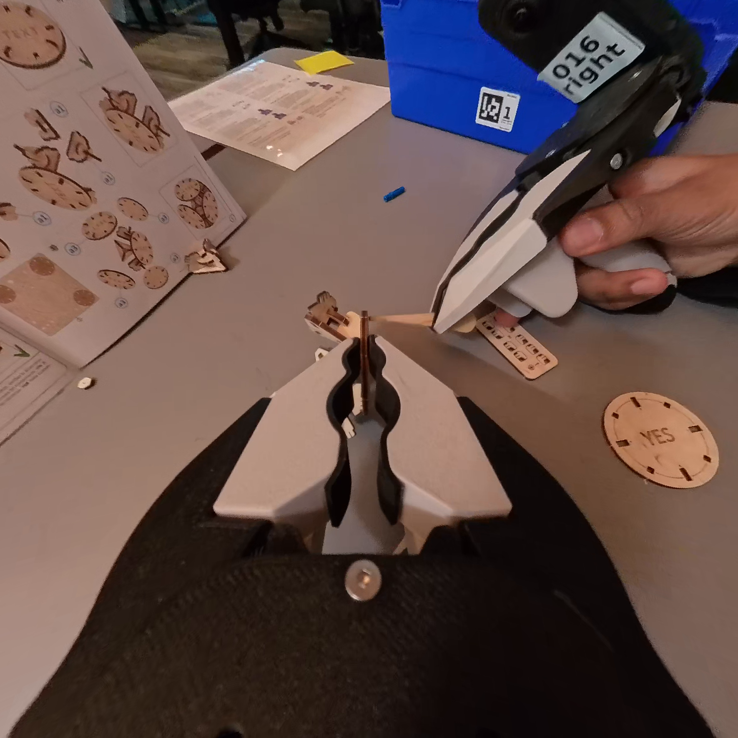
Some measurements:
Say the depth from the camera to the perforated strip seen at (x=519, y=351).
20.0 centimetres or so.
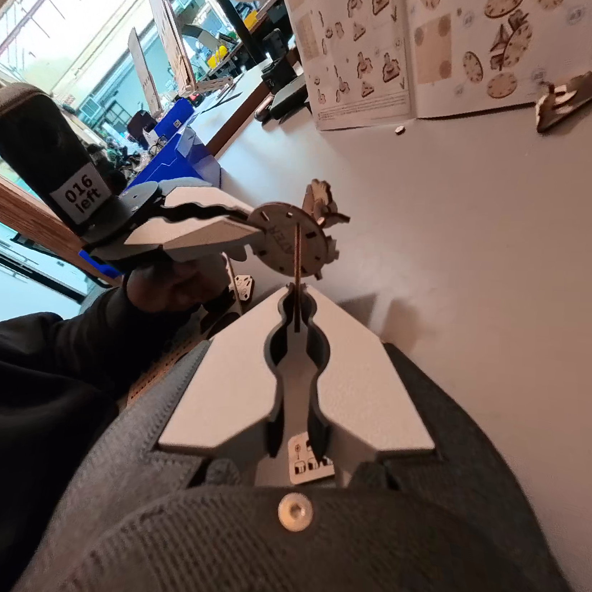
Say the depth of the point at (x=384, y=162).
27.9 centimetres or so.
